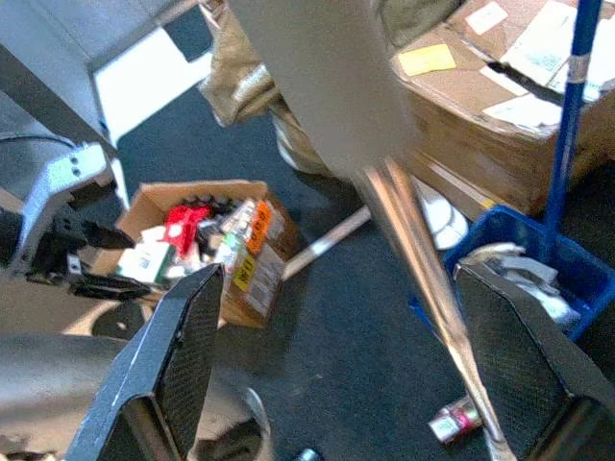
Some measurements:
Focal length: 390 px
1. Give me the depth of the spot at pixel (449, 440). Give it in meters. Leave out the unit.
0.665
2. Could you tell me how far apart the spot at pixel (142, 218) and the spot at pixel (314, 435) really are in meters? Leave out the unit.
0.766
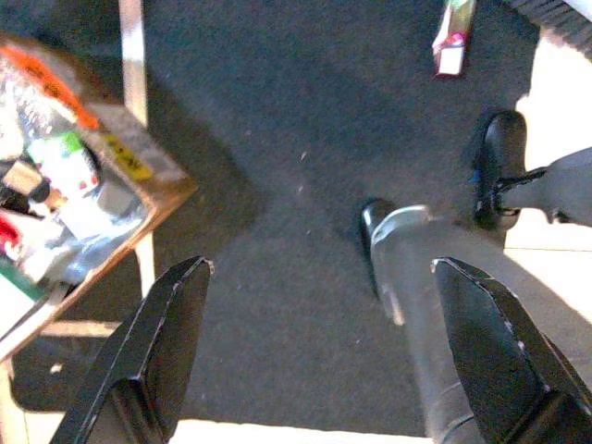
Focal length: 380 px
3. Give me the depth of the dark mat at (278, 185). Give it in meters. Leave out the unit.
0.623
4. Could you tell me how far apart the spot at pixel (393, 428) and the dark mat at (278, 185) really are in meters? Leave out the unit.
0.545
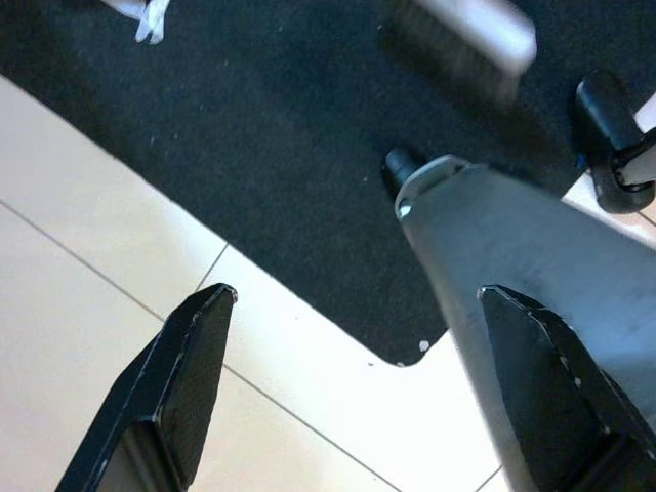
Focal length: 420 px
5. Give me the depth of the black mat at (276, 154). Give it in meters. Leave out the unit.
0.640
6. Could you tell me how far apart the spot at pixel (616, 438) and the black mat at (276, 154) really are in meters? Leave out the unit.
0.616
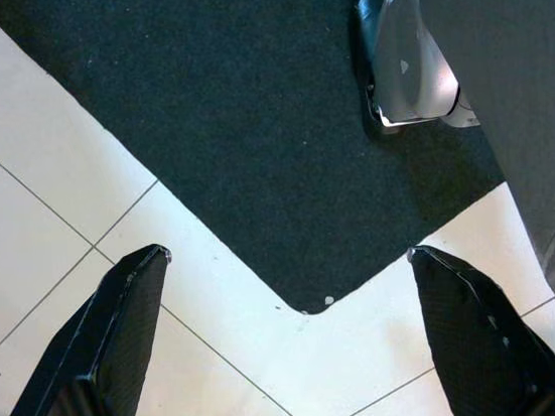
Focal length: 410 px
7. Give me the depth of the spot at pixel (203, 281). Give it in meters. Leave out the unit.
0.733
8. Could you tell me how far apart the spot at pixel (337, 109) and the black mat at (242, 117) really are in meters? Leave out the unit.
0.143
